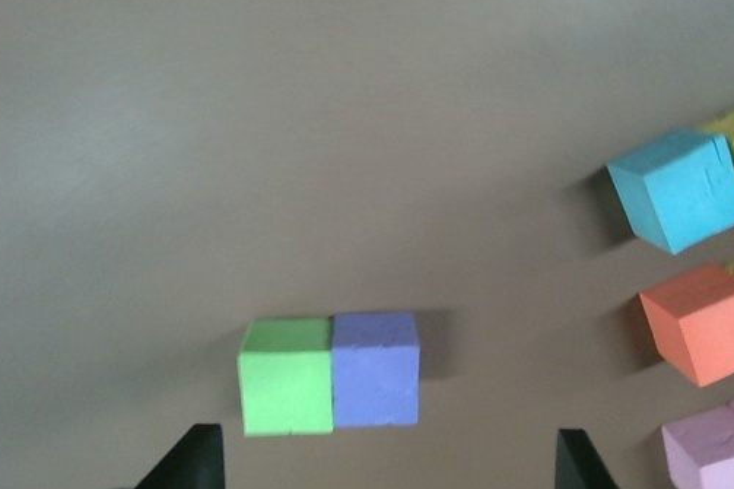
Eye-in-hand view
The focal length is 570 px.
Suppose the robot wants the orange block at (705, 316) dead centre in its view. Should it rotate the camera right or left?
right
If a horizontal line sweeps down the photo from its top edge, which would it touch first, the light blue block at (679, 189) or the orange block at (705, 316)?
the light blue block
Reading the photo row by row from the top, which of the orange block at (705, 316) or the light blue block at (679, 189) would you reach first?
the light blue block
